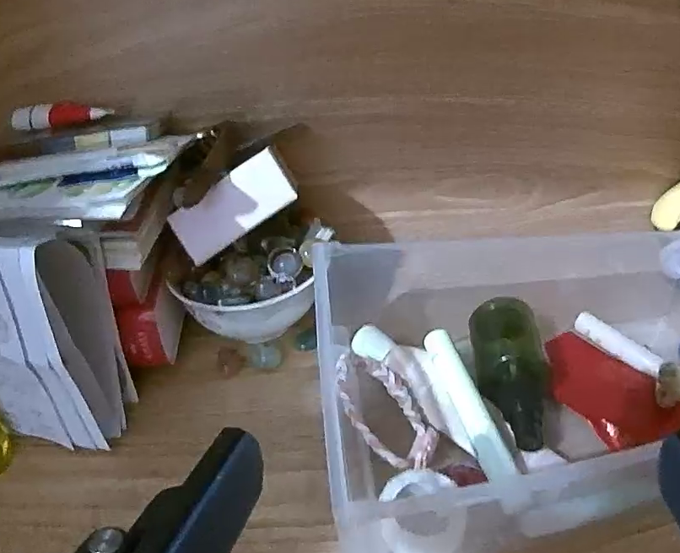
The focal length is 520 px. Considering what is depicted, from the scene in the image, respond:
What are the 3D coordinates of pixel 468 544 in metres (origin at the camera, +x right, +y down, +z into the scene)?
(0.048, 0.110, 0.188)

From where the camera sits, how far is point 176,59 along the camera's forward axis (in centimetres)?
30.8

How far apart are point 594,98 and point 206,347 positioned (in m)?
0.328

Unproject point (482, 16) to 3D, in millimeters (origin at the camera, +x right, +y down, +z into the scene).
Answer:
(85, -173, 303)

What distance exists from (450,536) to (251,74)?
11.28 inches

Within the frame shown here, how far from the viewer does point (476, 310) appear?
293 mm

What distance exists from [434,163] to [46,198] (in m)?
0.256

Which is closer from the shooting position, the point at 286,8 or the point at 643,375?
the point at 643,375

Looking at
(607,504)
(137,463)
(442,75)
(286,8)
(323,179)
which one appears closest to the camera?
(607,504)

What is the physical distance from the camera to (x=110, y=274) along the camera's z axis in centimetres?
26.6

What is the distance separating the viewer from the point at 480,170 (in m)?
0.367

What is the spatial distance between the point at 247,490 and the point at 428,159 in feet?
0.982

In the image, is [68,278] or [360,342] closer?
[68,278]

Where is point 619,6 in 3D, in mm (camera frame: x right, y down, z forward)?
(187, -198, 295)

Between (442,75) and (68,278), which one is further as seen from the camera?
(442,75)

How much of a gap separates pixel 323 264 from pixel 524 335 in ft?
0.377

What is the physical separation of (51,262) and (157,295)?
0.086 meters

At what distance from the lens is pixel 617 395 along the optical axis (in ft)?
0.841

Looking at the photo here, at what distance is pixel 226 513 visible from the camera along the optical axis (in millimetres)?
93

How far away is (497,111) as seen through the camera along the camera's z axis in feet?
1.124

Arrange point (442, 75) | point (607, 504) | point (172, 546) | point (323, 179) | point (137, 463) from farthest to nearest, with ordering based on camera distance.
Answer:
point (323, 179), point (442, 75), point (137, 463), point (607, 504), point (172, 546)

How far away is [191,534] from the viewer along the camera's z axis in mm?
81

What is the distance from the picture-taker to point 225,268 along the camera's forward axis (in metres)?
0.303
